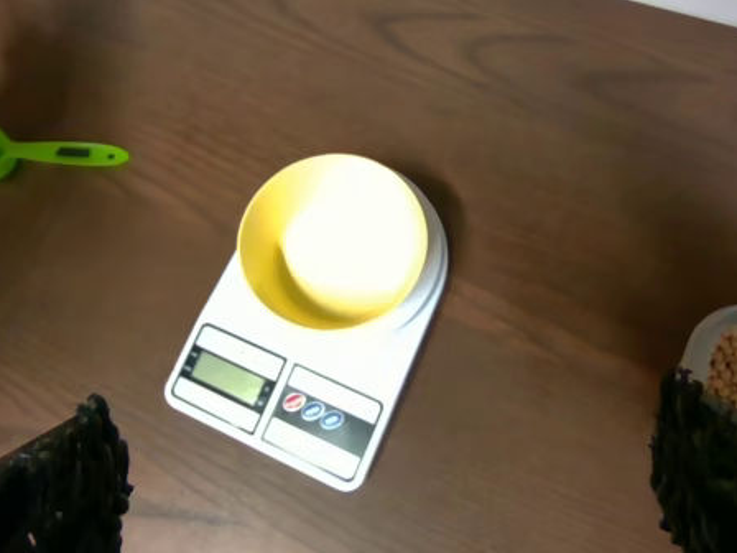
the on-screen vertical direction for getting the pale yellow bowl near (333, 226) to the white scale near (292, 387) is down
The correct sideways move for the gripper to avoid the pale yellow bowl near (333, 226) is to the right.
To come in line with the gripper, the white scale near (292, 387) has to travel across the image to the right.
